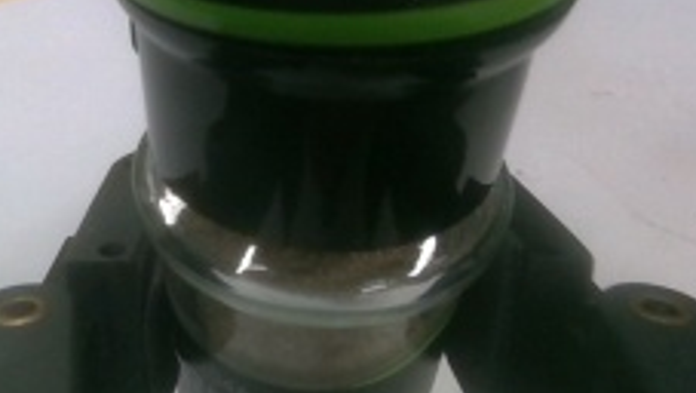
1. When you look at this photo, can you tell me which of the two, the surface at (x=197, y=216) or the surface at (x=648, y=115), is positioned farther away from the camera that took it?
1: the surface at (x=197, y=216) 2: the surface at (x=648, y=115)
2
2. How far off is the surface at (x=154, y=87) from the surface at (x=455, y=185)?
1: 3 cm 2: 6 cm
1
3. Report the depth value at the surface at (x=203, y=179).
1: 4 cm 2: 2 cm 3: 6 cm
3
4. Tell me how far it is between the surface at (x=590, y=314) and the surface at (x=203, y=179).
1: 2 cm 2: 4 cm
2
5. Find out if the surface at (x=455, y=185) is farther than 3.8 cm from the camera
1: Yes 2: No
1
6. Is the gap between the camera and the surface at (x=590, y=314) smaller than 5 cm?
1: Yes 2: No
2
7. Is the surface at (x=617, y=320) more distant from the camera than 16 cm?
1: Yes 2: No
2
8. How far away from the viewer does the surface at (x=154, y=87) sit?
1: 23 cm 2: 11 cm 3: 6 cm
3
